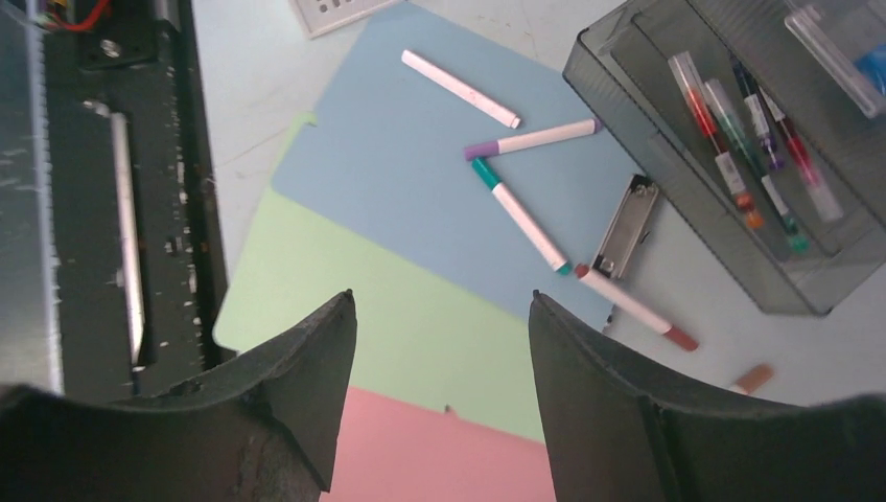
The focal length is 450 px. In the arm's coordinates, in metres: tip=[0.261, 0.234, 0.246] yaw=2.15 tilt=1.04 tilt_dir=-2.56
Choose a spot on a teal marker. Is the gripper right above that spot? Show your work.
Teal marker: at (555, 258)
Spot straight below the gripper: (443, 313)
Offset right in the picture ≈ 0.091 m
Offset up in the picture ≈ 0.044 m
Picture right, in the arm's axes = (cos(yaw), sin(yaw)) = (cos(2.15), sin(2.15)) = (-0.547, 0.837)
Picture up, in the arm's axes = (-sin(yaw), cos(yaw)) = (-0.837, -0.547)
Move = offset right * picture right + offset up * picture up = 0.091 * (-0.547, 0.837) + 0.044 * (-0.837, -0.547) = (-0.087, 0.052) m
New position = tip + move = (0.261, 0.234) + (-0.087, 0.052) = (0.174, 0.286) m
Distance to move = sqrt((-0.087)^2 + 0.052^2) = 0.101 m
Lined up (within 0.02 m)? 0.101 >= 0.02, so no
